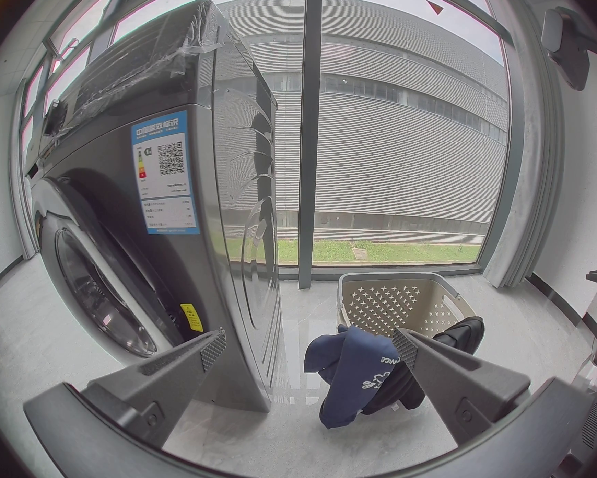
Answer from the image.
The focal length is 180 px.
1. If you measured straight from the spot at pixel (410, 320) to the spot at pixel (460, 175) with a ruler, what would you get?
38 inches
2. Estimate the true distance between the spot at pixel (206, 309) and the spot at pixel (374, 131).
40 inches
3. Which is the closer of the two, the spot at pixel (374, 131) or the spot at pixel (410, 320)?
The spot at pixel (410, 320)
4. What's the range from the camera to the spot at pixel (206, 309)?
8 inches
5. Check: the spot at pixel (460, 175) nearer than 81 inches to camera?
Yes
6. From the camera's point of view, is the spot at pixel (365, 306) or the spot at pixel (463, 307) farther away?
The spot at pixel (365, 306)
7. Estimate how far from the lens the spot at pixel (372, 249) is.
42 inches
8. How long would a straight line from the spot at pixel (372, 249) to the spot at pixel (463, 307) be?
28 inches
